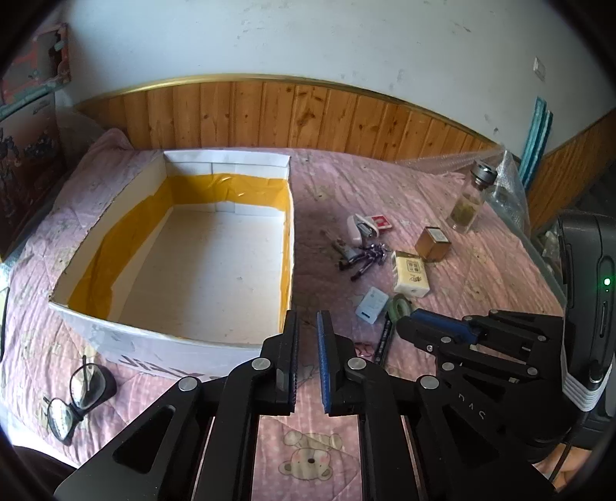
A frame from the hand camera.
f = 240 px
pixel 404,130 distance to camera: 654 mm
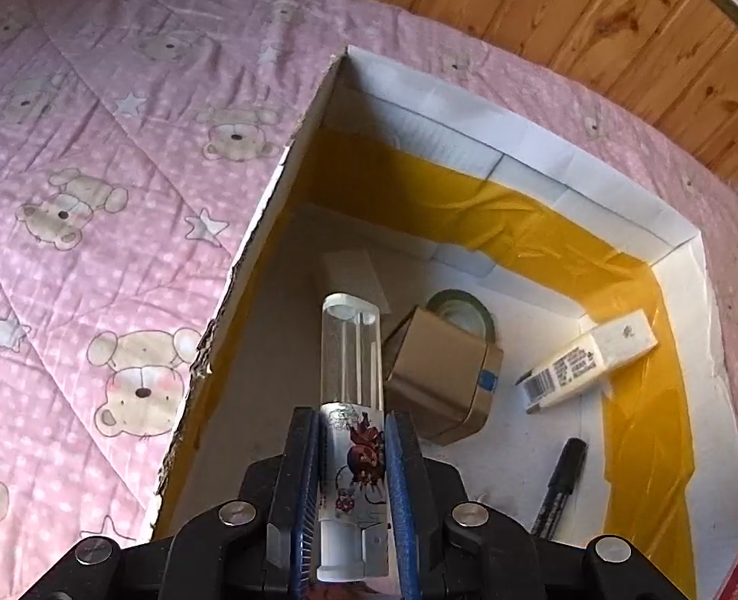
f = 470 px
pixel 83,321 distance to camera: 213 mm
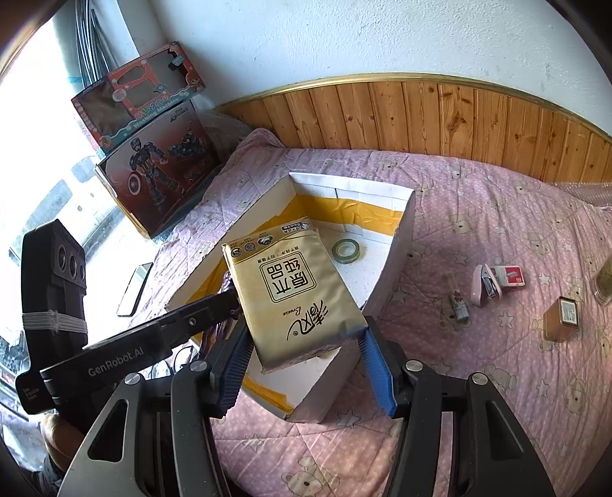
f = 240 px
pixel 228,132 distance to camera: 769 mm
